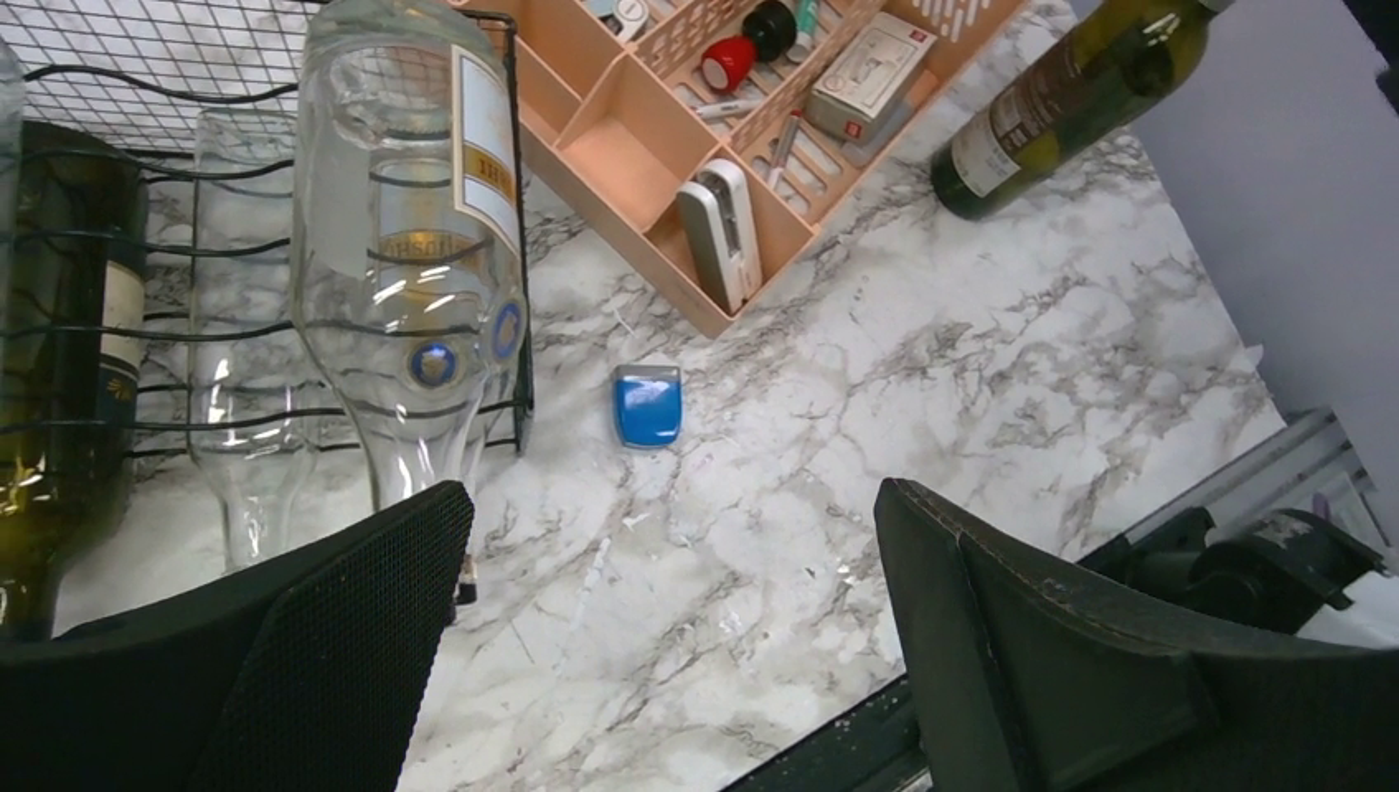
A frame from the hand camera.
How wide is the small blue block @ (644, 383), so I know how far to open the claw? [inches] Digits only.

1.7

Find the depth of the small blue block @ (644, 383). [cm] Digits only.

46.0

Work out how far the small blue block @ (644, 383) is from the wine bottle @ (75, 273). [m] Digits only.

0.293

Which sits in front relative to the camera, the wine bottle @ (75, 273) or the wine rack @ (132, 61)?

wine bottle

